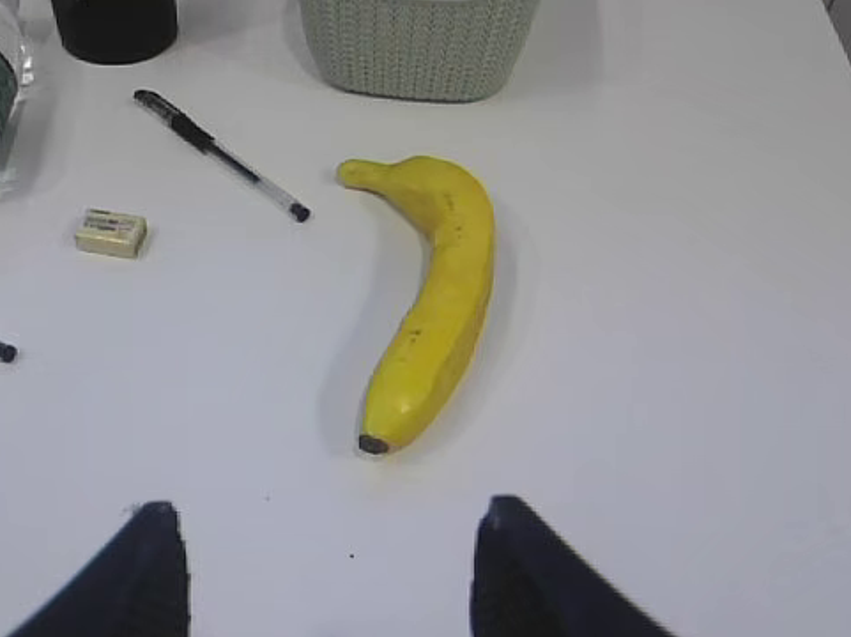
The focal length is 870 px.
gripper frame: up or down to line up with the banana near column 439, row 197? Down.
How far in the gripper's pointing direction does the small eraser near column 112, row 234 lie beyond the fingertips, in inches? Approx. 13.4in.
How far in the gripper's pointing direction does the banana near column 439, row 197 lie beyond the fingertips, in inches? Approx. 13.1in.
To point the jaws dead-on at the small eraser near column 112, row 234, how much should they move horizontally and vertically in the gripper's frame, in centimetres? 10.5cm to the left, then 6.4cm down.
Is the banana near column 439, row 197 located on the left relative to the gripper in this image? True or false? False.
